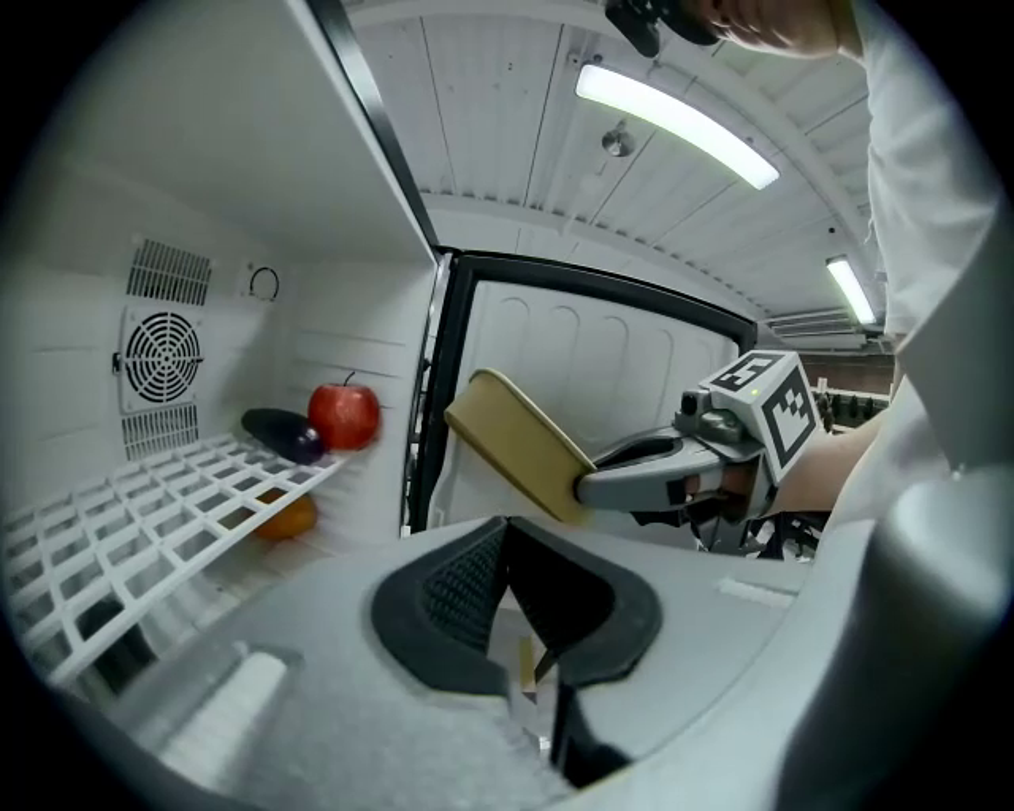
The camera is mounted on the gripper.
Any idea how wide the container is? approximately 2.1 inches
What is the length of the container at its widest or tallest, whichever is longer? approximately 4.4 inches
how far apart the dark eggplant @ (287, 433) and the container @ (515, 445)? approximately 8.1 inches
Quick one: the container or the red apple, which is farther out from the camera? the red apple
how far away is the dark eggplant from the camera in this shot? approximately 6.8 inches
